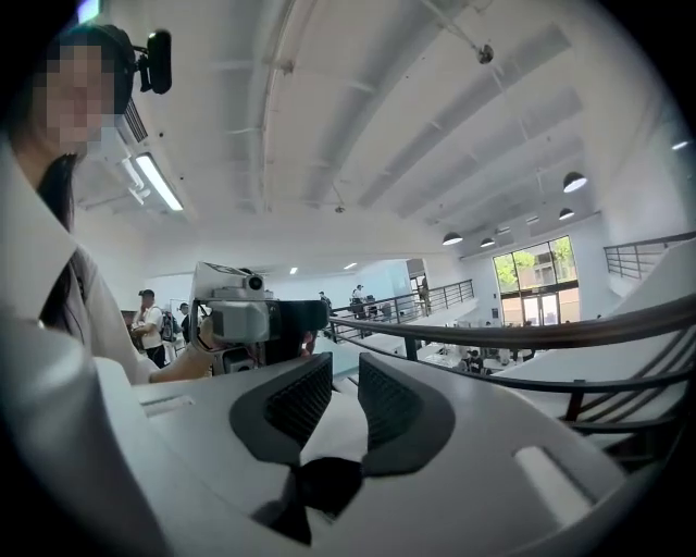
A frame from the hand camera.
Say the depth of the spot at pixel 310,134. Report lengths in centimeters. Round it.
202 cm

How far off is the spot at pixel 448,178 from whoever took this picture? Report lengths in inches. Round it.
134 in

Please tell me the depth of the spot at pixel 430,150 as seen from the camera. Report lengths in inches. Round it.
99 in

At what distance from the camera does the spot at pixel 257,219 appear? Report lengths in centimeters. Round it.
347 cm

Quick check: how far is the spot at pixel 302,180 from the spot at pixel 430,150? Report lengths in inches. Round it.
101 in

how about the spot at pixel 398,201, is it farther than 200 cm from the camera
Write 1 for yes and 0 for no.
1

